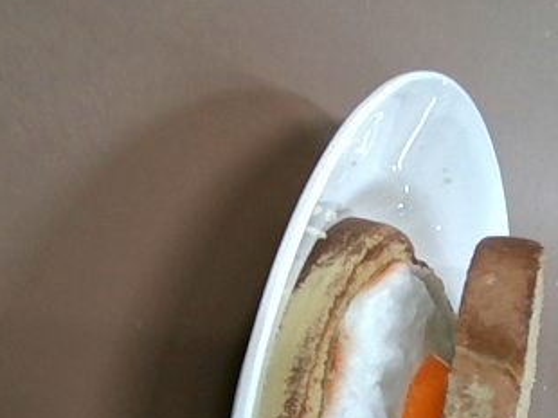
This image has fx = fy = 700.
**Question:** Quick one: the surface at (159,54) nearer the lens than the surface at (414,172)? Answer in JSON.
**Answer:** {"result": true}

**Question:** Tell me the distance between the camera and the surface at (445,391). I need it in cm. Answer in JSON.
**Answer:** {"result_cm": 18.3}

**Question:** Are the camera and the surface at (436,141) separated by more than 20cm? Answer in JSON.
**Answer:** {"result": true}

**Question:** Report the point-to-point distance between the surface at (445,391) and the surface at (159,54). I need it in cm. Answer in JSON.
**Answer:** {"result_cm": 11.3}

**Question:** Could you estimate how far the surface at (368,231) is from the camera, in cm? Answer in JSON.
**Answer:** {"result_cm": 19.5}

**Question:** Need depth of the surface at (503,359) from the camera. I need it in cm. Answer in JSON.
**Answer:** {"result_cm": 18.1}

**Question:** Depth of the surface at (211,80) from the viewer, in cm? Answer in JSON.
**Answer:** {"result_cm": 18.7}

